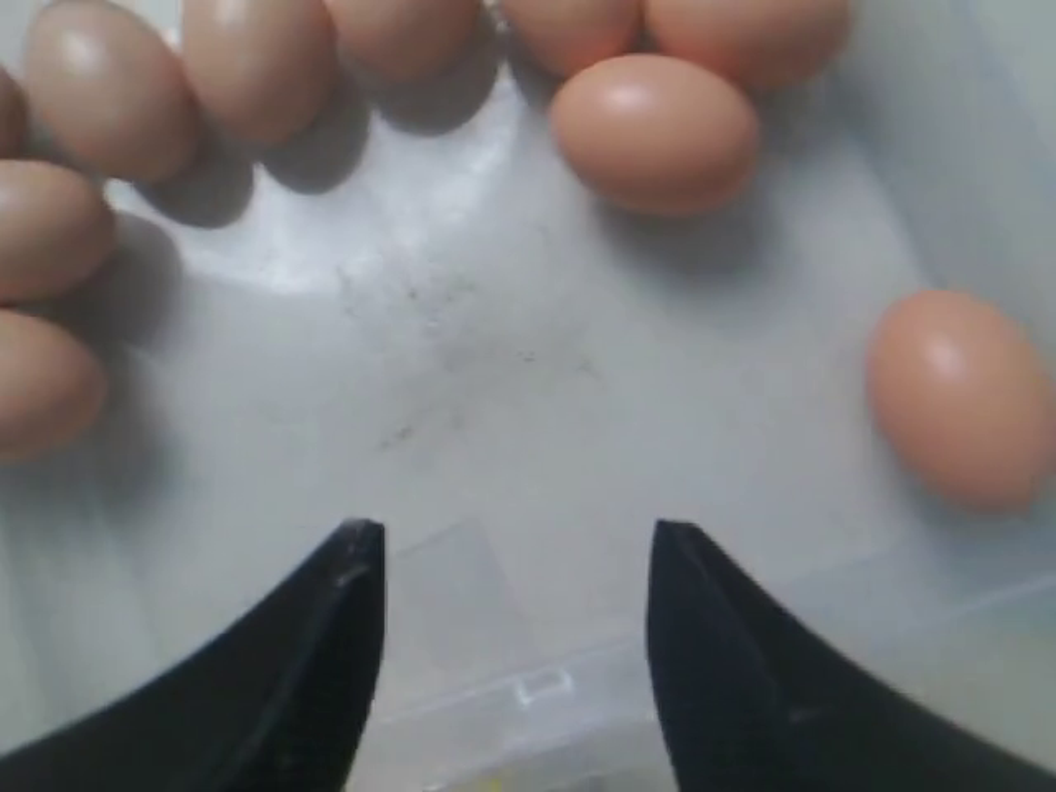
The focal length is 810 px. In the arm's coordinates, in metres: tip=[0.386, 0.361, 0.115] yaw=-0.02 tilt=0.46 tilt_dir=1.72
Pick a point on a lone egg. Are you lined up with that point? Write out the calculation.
Lone egg: at (964, 398)
Where the gripper would land: (550, 512)
Offset right in the picture: about 0.097 m
Offset up in the picture: about 0.033 m
Picture right, in the arm's axes = (cos(yaw), sin(yaw)) = (cos(-0.02), sin(-0.02)) = (1.000, -0.020)
Picture up, in the arm's axes = (-sin(yaw), cos(yaw)) = (0.020, 1.000)
Move = offset right * picture right + offset up * picture up = 0.097 * (1.000, -0.020) + 0.033 * (0.020, 1.000) = (0.098, 0.031) m
Goal = tip + move = (0.386, 0.361) + (0.098, 0.031) = (0.484, 0.392) m
Distance to move = sqrt(0.098^2 + 0.031^2) = 0.103 m
Lined up (within 0.02 m)? 0.103 >= 0.02, so no
